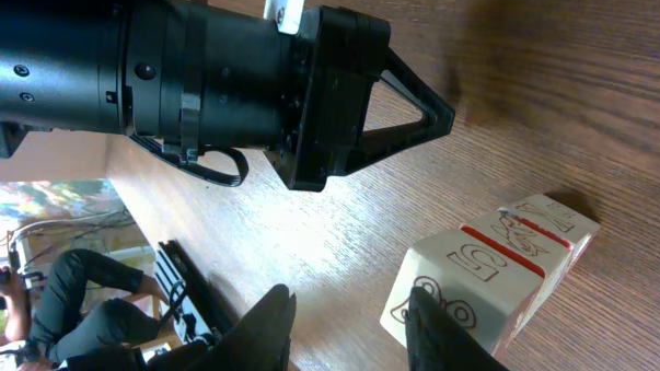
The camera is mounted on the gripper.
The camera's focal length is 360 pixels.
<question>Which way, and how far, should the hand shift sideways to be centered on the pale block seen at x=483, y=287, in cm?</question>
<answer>Right: 3.5 cm.</answer>
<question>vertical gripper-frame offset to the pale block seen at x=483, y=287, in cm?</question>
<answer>Up: 0.6 cm.</answer>
